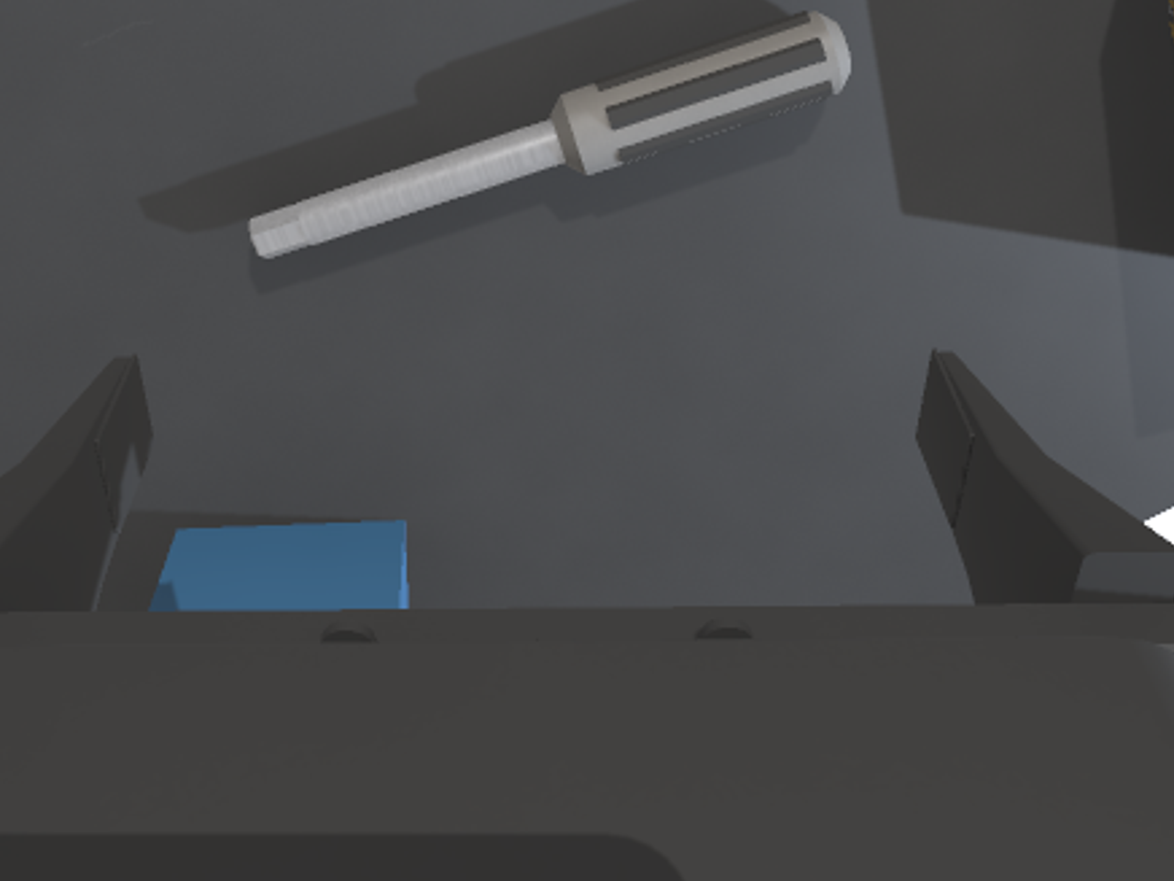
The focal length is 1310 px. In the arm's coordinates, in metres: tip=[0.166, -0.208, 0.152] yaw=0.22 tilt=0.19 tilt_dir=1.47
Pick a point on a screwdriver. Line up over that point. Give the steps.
Screwdriver: pixel (599, 127)
Going straight down, the gripper lands at: (505, 169)
Offset right in the picture: about 0.016 m
Offset up in the picture: about 0.014 m
Picture right, in the arm's axes = (cos(yaw), sin(yaw)) = (cos(0.22), sin(0.22)) = (0.976, 0.218)
Picture up, in the arm's axes = (-sin(yaw), cos(yaw)) = (-0.218, 0.976)
Move = offset right * picture right + offset up * picture up = 0.016 * (0.976, 0.218) + 0.014 * (-0.218, 0.976) = (0.013, 0.017) m
New position = tip + move = (0.166, -0.208) + (0.013, 0.017) = (0.179, -0.191) m
Distance to move = sqrt(0.013^2 + 0.017^2) = 0.021 m
Lined up to begin with (within 0.02 m)? 0.021 >= 0.02, so no
